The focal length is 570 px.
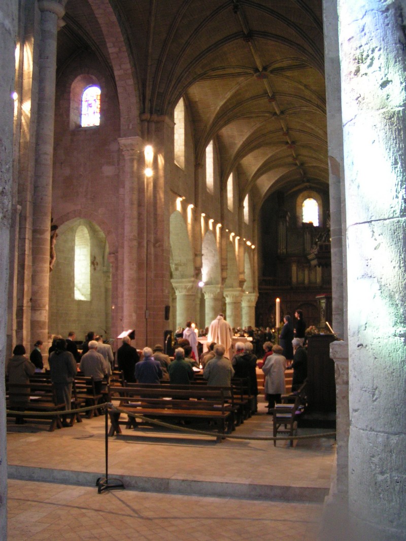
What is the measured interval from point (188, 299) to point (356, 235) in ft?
72.3

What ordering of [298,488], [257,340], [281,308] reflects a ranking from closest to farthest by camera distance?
[298,488] → [257,340] → [281,308]

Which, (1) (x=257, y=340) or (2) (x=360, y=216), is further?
(1) (x=257, y=340)

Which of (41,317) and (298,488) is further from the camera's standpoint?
(41,317)

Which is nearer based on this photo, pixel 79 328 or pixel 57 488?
pixel 57 488

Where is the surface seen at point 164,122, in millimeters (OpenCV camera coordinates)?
(-1306, -4966, 19203)

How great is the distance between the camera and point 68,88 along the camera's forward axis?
20.8m

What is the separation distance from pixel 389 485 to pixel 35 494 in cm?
411

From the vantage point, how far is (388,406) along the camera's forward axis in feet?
8.46

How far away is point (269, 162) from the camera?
35.1 metres

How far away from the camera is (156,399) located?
8289 millimetres

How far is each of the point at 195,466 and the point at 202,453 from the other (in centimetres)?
72

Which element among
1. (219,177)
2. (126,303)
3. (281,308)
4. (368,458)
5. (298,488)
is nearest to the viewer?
(368,458)

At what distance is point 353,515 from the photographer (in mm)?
2719

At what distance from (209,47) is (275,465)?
693 inches

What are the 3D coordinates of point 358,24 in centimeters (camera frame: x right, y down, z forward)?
(77, -122, 282)

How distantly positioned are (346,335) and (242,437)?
1.95 m

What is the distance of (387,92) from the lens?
2695mm

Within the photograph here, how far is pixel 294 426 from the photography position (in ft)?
29.2

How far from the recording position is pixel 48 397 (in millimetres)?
9602

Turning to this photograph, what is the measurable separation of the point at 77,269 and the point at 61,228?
5.11m

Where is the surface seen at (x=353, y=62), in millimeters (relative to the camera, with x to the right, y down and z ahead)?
(745, -1030, 2828)

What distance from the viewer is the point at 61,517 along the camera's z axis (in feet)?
16.0
